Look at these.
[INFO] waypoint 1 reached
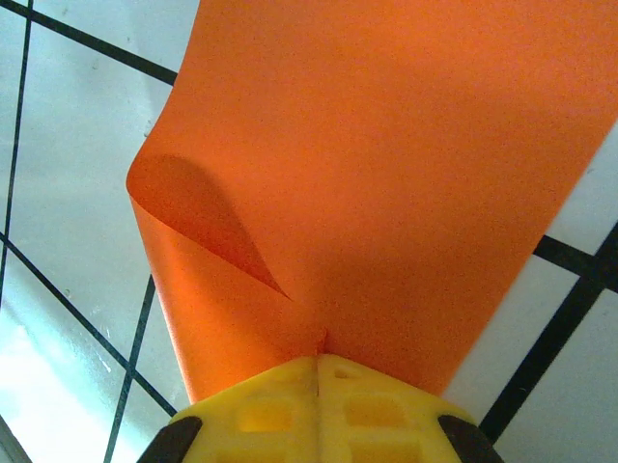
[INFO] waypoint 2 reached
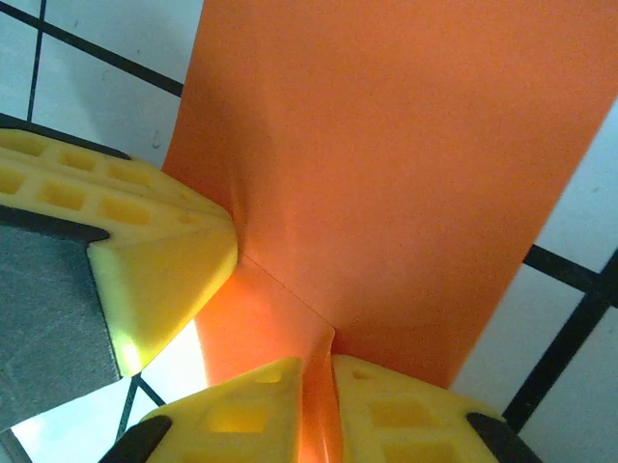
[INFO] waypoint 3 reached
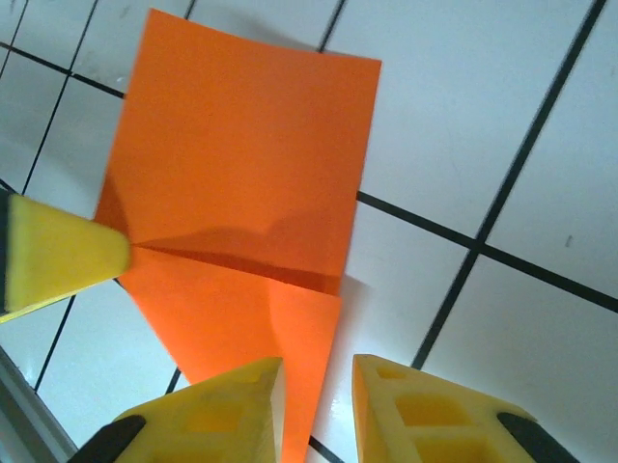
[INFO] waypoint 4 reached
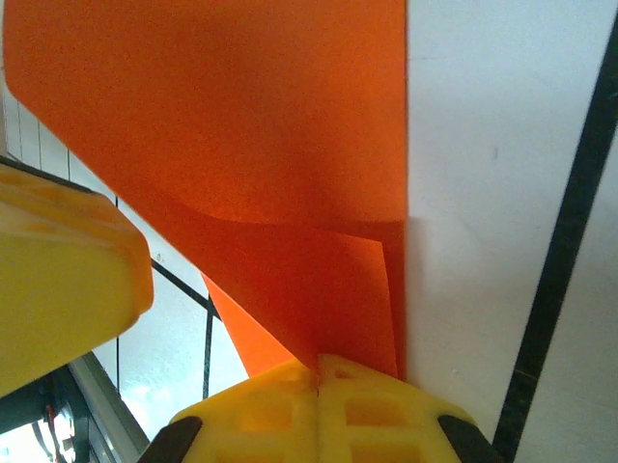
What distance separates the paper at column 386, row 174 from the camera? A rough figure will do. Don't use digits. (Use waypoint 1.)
eight centimetres

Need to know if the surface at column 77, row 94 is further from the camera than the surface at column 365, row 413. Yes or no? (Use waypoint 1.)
yes

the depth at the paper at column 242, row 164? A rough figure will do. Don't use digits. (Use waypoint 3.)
eighteen centimetres

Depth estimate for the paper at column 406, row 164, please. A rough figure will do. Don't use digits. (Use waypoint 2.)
eight centimetres

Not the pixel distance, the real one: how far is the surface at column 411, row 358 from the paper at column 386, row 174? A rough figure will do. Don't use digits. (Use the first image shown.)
four centimetres

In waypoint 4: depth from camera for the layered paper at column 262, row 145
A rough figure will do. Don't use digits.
ten centimetres

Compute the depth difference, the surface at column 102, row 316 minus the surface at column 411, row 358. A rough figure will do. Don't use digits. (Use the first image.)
six centimetres

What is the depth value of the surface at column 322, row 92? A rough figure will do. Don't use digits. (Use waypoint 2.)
nine centimetres

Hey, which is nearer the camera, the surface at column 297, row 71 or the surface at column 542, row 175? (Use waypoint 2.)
the surface at column 542, row 175

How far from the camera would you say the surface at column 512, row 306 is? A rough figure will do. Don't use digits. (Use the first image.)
seven centimetres

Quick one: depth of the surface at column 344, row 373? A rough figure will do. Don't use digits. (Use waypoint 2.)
eight centimetres

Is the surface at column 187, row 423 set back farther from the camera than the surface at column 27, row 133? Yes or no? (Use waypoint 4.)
no

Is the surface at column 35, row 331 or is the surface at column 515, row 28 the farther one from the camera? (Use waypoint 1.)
the surface at column 35, row 331

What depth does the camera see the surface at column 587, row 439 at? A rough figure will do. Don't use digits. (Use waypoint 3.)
twelve centimetres

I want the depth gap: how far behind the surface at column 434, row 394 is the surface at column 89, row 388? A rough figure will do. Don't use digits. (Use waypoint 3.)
fifteen centimetres

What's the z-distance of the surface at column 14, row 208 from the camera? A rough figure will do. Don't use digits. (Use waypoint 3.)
eleven centimetres

